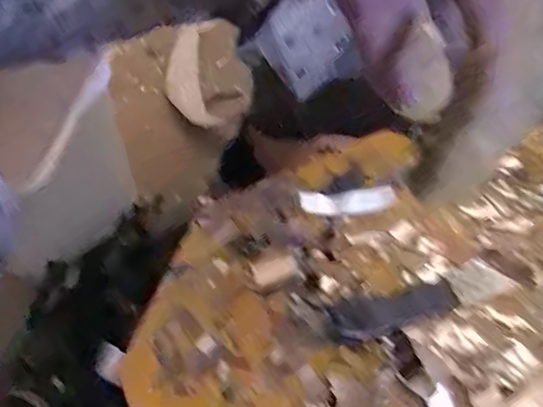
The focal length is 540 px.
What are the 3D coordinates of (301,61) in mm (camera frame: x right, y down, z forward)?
(23, -111, 425)

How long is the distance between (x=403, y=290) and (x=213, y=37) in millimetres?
787

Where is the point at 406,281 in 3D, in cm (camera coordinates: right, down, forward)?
(7.7, 4.5, 31.3)

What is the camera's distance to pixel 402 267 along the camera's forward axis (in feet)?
1.05

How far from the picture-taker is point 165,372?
279 mm

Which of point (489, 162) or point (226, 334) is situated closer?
point (226, 334)

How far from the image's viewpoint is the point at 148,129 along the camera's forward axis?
0.88 metres

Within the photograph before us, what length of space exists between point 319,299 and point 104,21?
11.92 inches

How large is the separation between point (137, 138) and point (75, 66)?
373 millimetres

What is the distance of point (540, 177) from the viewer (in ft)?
1.22

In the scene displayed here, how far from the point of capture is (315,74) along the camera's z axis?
44.3 cm

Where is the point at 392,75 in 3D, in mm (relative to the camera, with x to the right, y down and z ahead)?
(38, -40, 173)

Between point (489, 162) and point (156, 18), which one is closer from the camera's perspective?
point (489, 162)

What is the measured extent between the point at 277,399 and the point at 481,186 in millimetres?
200

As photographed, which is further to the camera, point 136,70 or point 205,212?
point 136,70

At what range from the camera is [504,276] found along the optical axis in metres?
0.31

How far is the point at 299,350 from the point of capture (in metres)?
0.28

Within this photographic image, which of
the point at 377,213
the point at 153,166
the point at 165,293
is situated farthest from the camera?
the point at 153,166

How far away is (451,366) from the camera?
0.28 meters

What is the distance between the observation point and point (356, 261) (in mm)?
324

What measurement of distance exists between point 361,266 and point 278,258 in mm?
49

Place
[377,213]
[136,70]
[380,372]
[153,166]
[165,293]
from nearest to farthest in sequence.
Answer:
[380,372]
[165,293]
[377,213]
[153,166]
[136,70]

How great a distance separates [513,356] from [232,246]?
0.17m
